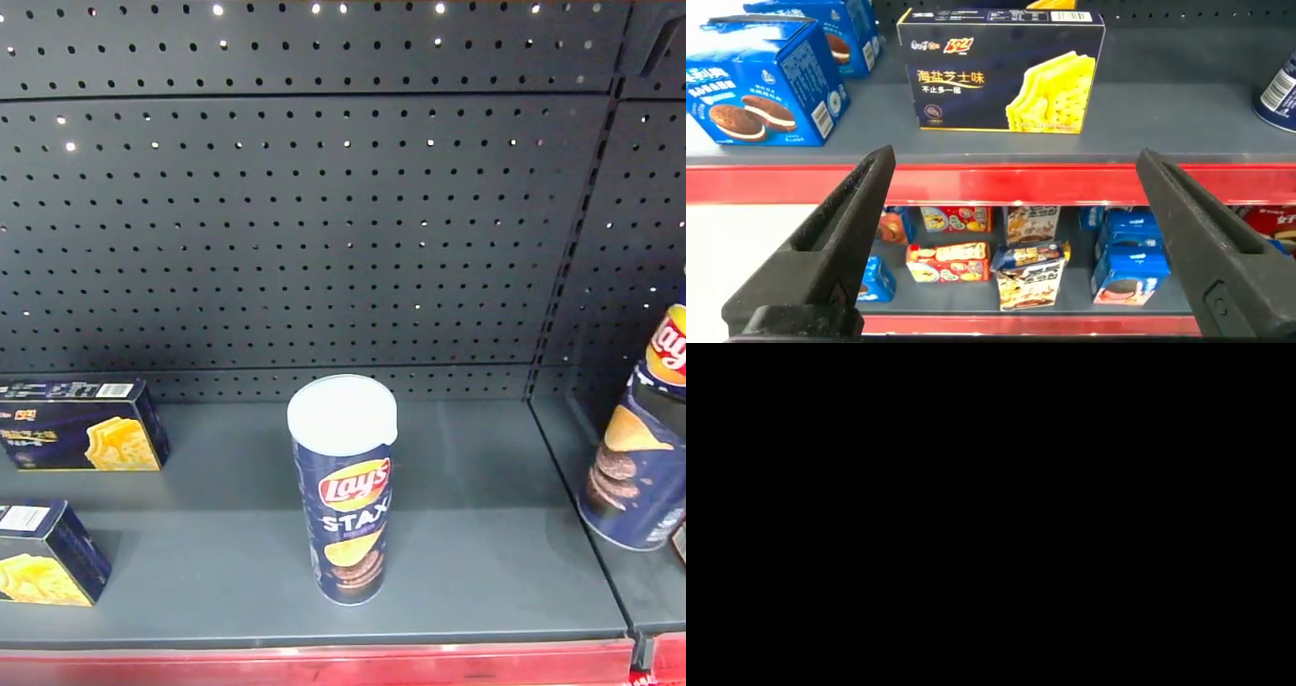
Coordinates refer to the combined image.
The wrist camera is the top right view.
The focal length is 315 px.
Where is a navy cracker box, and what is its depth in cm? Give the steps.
Pixel: (1001, 71)
Endpoints: (906, 65), (1094, 71)
Apparent span = √((1094 - 906)² + (71 - 65)²) = 188 px
True span ≈ 16.3 cm
Distance = focal length · true span / apparent span = 315 · 16.3 / 188 = 27.3 cm
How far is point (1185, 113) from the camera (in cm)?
34.4
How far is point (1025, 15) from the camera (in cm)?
25.4
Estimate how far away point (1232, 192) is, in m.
0.30
